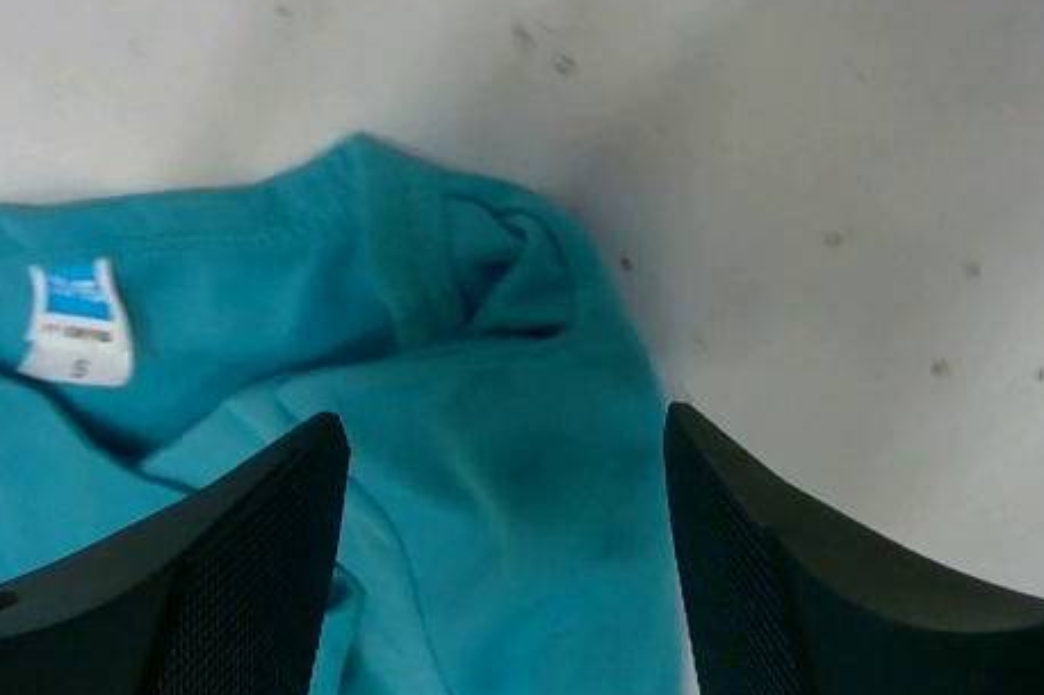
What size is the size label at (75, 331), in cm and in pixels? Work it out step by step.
Actual size ≈ 2.6 cm
Opposite edges: (75, 265), (75, 381)
Apparent size = 381 - 265 = 116 px
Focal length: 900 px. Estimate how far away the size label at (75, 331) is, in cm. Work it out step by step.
Distance from the camera = focal length × actual size / apparent size = 900 × 2.6 / 116 = 20.2 cm
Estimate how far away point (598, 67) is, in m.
0.137
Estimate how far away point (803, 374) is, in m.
0.157
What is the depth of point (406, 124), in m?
0.152
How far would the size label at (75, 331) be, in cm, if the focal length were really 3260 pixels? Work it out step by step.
Distance from the camera = focal length × actual size / apparent size = 3260 × 2.6 / 116 = 73.1 cm
